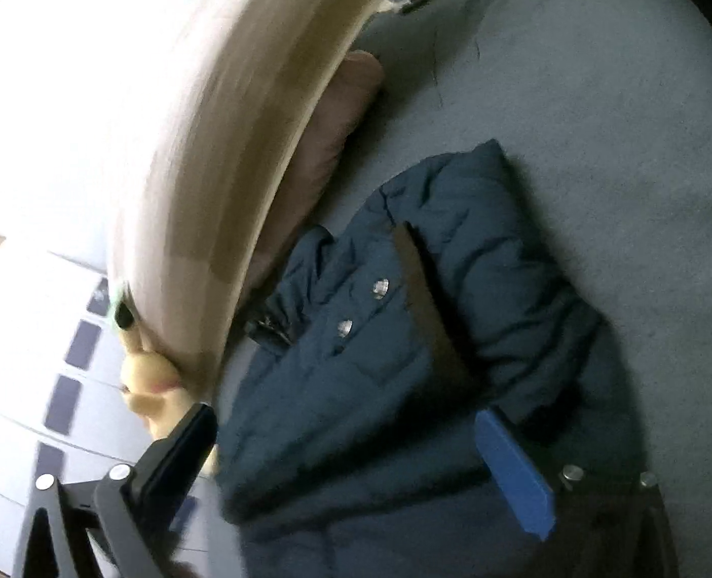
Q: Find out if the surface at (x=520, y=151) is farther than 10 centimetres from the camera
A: yes
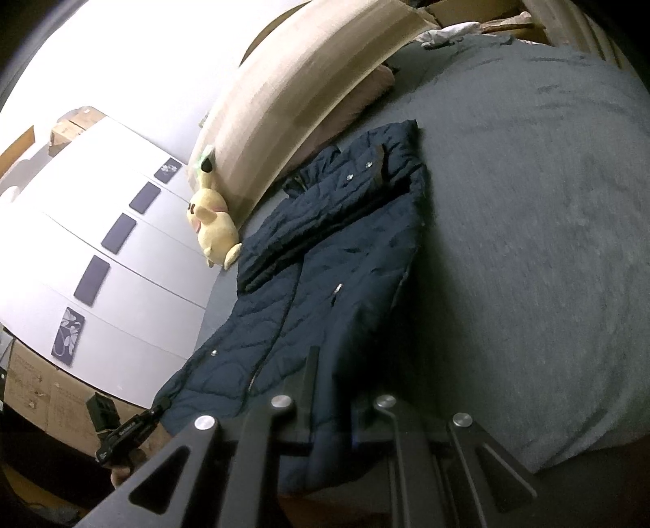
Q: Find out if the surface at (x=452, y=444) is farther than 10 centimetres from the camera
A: no
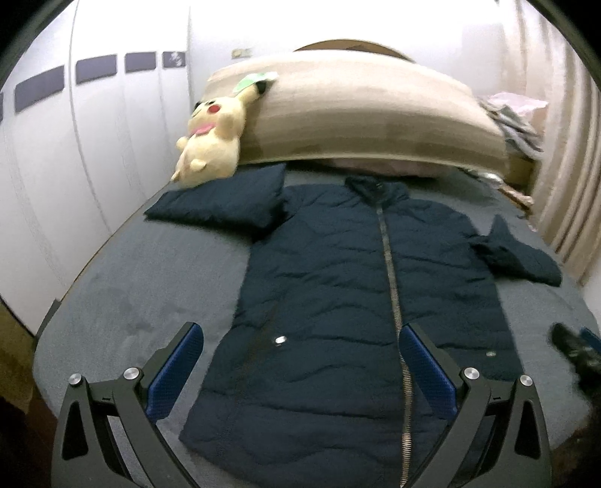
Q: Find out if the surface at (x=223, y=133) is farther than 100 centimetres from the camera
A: no
